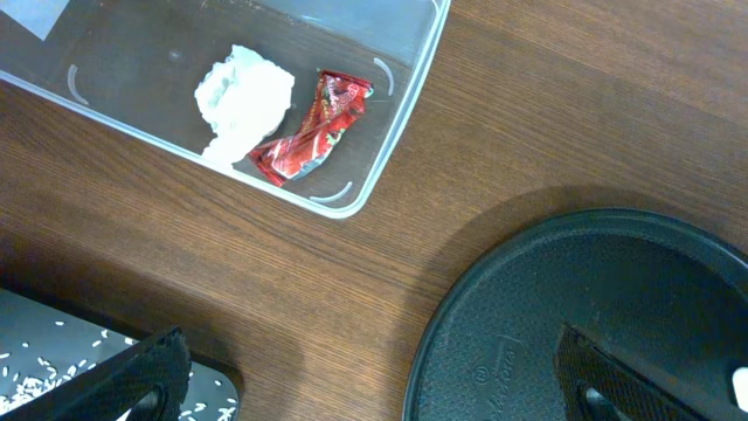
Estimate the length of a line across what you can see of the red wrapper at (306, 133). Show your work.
Real size ≈ 11.0 cm
Endpoints: (267, 178), (356, 78)
Size in the image = √((356 - 267)² + (178 - 78)²) = 134 px
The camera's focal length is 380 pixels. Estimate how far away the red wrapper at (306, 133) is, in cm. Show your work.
Distance = focal length × real size / size in the image = 380 × 11.0 / 134 = 31.2 cm
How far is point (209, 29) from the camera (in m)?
0.347
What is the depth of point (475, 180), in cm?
33.8
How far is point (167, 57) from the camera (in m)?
0.341
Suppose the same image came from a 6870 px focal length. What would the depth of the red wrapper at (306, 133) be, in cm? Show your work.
Distance = focal length × real size / size in the image = 6870 × 11.0 / 134 = 564.0 cm
